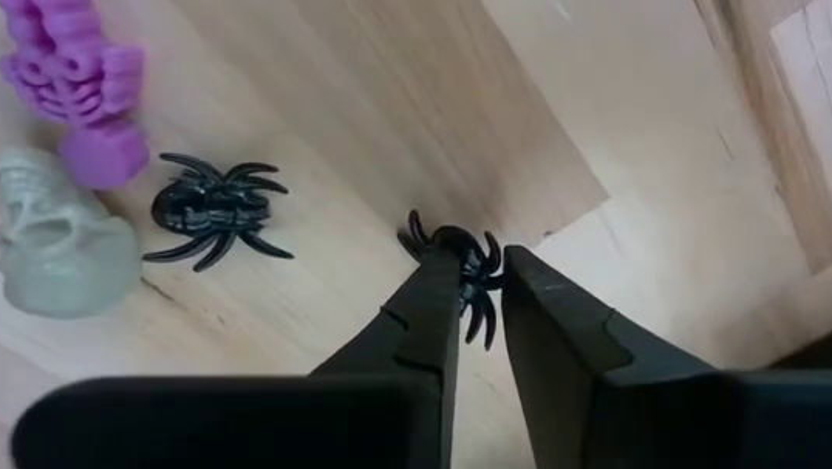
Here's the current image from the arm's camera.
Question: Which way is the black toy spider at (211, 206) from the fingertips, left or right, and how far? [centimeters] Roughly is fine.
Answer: Left: 6 cm.

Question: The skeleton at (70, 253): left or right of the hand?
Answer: Left.

